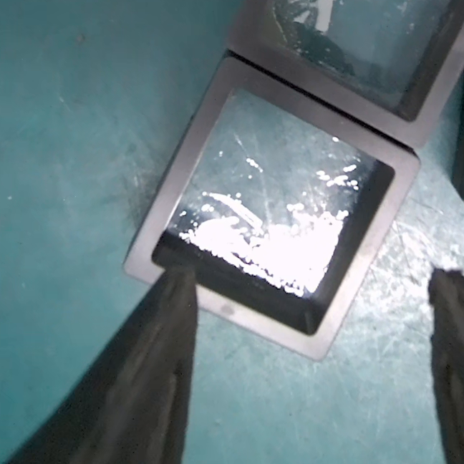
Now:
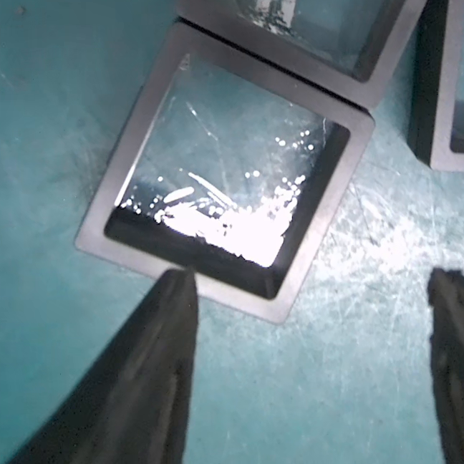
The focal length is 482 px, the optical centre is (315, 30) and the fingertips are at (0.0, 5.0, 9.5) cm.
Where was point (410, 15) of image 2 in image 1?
[459, 55]
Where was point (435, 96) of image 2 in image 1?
out of view
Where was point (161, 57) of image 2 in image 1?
[211, 89]
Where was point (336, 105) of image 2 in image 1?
[381, 143]
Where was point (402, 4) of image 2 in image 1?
[451, 44]
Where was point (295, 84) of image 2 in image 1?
[341, 120]
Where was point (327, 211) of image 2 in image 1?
[370, 249]
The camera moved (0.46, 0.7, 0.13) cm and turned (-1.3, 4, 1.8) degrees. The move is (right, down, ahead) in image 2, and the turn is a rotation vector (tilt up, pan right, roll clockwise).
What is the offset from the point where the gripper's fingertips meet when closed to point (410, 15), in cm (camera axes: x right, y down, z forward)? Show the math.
In image 1: (459, 55)
Lens distortion: small, but non-square pixels can throw off triangulation
Depth ≈ 15.1 cm
Right of the camera = (x - centre x) × depth / focal length = (410 - 315) × 15.1 / 482 = 3.0 cm
Down from the camera = (y - centre y) × depth / focal length = (15 - 30) × 15.1 / 482 = -0.5 cm
Offset = (right, down, depth) - fingertips = (3.0, -0.5, 15.1) - (0.0, 5.0, 9.5) = (3.0, -5.5, 5.6) cm
Between the fingers? no
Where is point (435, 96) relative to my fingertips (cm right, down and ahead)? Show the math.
In image 1: out of view, so can't triangulate
Depth ≈ 15.6 cm
Right of the camera = (x - centre x) × depth / focal length = (435 - 315) × 15.6 / 482 = 3.9 cm
Down from the camera = (y - centre y) × depth / focal length = (96 - 30) × 15.6 / 482 = 2.1 cm
Offset = (right, down, depth) - fingertips = (3.9, 2.1, 15.6) - (0.0, 5.0, 9.5) = (3.9, -2.9, 6.1) cm
Between the fingers? no
